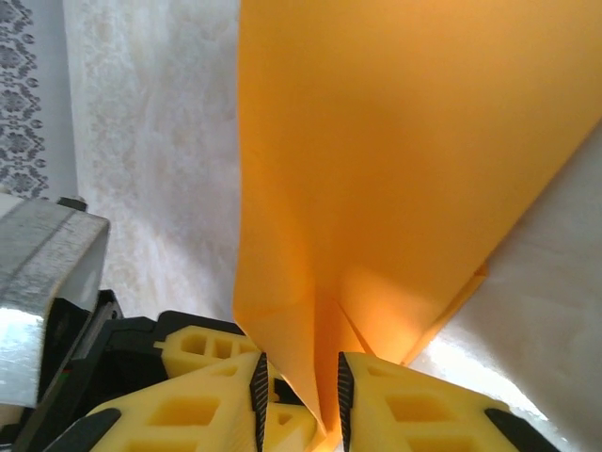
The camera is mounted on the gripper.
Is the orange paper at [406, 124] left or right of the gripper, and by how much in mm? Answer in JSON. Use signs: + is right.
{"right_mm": 30}
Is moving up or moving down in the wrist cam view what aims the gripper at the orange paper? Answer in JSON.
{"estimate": "up"}
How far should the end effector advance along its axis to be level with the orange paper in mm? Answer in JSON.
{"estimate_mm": 39}
